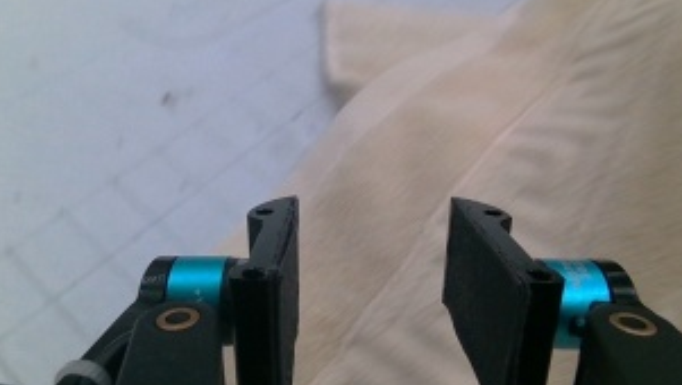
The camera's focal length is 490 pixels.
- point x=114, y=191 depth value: 6.7 in
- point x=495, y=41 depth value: 9.1 in
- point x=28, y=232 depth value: 6.2 in
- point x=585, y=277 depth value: 3.2 in
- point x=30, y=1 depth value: 8.6 in
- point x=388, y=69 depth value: 8.6 in
